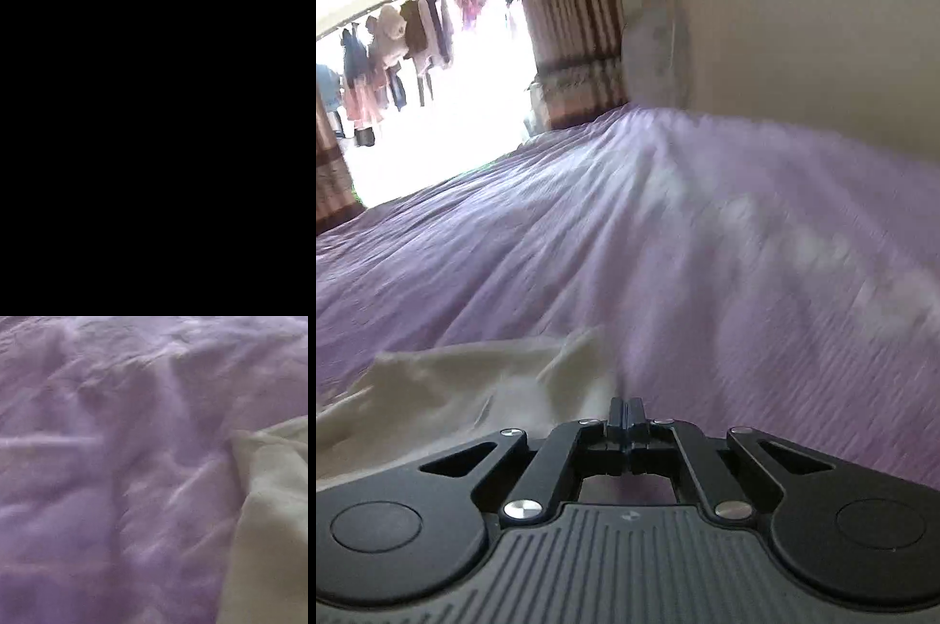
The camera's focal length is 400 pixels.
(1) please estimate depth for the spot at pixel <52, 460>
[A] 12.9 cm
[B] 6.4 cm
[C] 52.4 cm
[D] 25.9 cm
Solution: [D]
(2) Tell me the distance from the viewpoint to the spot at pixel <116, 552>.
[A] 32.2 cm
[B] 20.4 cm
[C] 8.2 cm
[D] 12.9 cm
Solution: [B]
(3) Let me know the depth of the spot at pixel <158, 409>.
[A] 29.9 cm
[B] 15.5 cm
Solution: [A]
